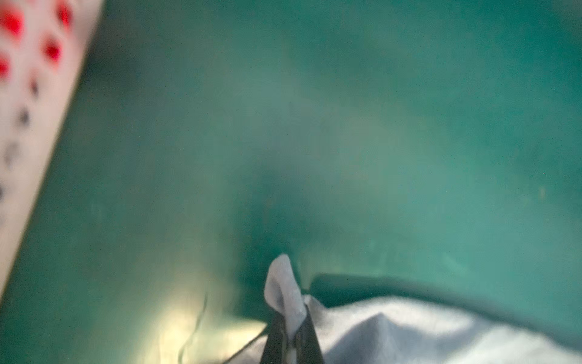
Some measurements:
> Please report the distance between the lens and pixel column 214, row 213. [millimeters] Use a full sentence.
The distance between the lens and pixel column 214, row 213 is 92 mm.
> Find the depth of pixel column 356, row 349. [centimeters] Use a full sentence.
Pixel column 356, row 349 has a depth from the camera of 10 cm.
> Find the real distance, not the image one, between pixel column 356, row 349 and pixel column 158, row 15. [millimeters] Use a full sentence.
The Euclidean distance from pixel column 356, row 349 to pixel column 158, row 15 measures 167 mm.
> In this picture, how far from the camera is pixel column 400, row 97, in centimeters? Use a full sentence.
The z-distance from the camera to pixel column 400, row 97 is 10 cm.
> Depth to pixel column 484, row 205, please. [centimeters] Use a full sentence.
Pixel column 484, row 205 appears at a camera distance of 10 cm.
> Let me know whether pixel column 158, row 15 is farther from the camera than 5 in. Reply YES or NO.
NO
